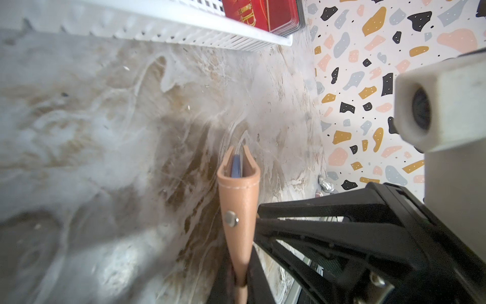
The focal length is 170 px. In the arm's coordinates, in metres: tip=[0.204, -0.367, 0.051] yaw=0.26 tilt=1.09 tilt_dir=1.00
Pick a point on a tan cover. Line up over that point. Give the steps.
Tan cover: at (238, 190)
Going straight down, the gripper lands at: (197, 243)
Offset right in the picture ≈ -0.026 m (measured in the arm's xy plane; from this camera angle, the point appears right of the landing spot)
Offset up in the picture ≈ 0.033 m
Picture right, in the arm's axes = (cos(yaw), sin(yaw)) = (cos(0.26), sin(0.26)) = (0.966, 0.257)
Picture up, in the arm's axes = (-sin(yaw), cos(yaw)) = (-0.257, 0.966)
Move = offset right * picture right + offset up * picture up = -0.026 * (0.966, 0.257) + 0.033 * (-0.257, 0.966) = (-0.034, 0.025) m
New position = tip + move = (0.204, -0.367) + (-0.034, 0.025) = (0.170, -0.342) m
Distance to move = sqrt((-0.034)^2 + 0.025^2) = 0.042 m
Lined up to begin with (within 0.02 m)? 0.042 >= 0.02, so no
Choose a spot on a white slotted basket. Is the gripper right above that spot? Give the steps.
White slotted basket: at (174, 21)
Going straight down, the gripper lands at: (197, 243)
Offset right in the picture ≈ -0.052 m
Offset up in the picture ≈ 0.095 m
Picture right, in the arm's axes = (cos(yaw), sin(yaw)) = (cos(0.26), sin(0.26)) = (0.966, 0.257)
Picture up, in the arm's axes = (-sin(yaw), cos(yaw)) = (-0.257, 0.966)
Move = offset right * picture right + offset up * picture up = -0.052 * (0.966, 0.257) + 0.095 * (-0.257, 0.966) = (-0.075, 0.078) m
New position = tip + move = (0.204, -0.367) + (-0.075, 0.078) = (0.129, -0.289) m
Distance to move = sqrt((-0.075)^2 + 0.078^2) = 0.108 m
Lined up (within 0.02 m)? 0.108 >= 0.02, so no
